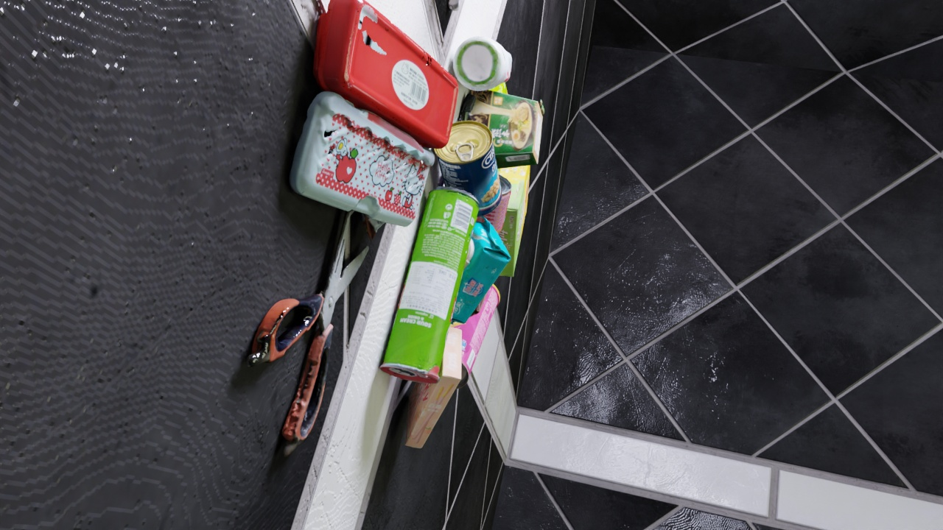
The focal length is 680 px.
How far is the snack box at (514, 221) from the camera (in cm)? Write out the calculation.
Edge pixels: (512, 166), (512, 276)
Real size across the view ≈ 20.4 cm
Apparent size = 276 - 166 = 110 px
Distance = focal length · real size / apparent size = 680 · 20.4 / 110 = 126.1 cm
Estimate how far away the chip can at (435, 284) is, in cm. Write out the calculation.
Edge pixels: (453, 188), (408, 380)
Real size across the view ≈ 24.2 cm
Apparent size = √((453 - 408)² + (380 - 188)²) = 197 px
Distance = focal length · real size / apparent size = 680 · 24.2 / 197 = 83.5 cm
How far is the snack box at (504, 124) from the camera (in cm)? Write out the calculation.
Edge pixels: (466, 119), (543, 119)
Real size across the view ≈ 11.6 cm
Apparent size = 543 - 466 = 77 px
Distance = focal length · real size / apparent size = 680 · 11.6 / 77 = 102.4 cm
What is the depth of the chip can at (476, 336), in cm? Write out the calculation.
Edge pixels: (498, 289), (457, 387)
Real size across the view ≈ 17.2 cm
Apparent size = √((498 - 457)² + (387 - 289)²) = 106 px
Distance = focal length · real size / apparent size = 680 · 17.2 / 106 = 110.3 cm
